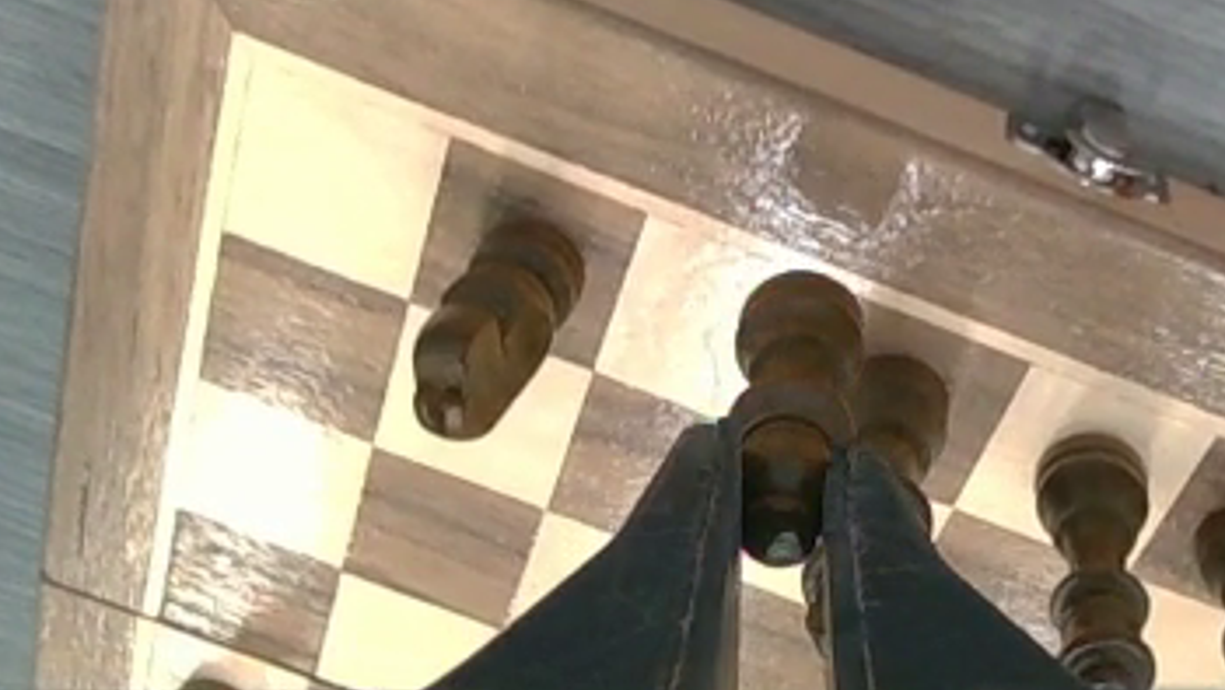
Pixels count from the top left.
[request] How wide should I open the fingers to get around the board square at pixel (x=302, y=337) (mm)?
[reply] I'd say 30 mm.
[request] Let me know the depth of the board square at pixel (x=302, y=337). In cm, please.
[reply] 21.9 cm, roughly.
